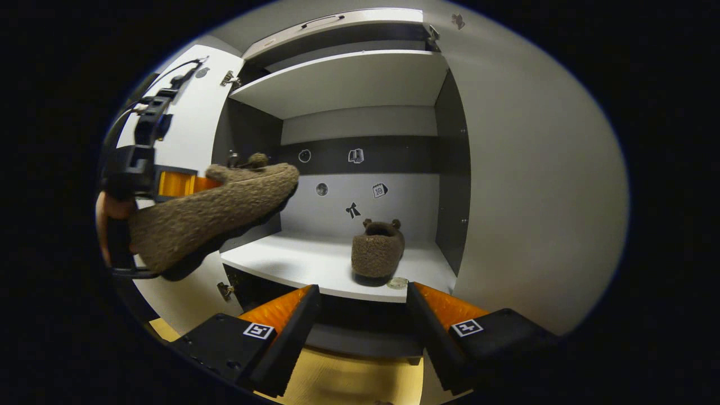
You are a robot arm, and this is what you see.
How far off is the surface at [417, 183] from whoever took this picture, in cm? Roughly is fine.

About 46 centimetres.

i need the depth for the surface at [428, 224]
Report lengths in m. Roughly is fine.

About 0.46 metres.

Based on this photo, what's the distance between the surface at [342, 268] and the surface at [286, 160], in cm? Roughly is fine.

About 42 centimetres.

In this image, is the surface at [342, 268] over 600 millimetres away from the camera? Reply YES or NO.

NO.

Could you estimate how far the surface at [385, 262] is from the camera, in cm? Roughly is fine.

About 24 centimetres.

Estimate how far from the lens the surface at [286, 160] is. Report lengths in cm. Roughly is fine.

About 53 centimetres.

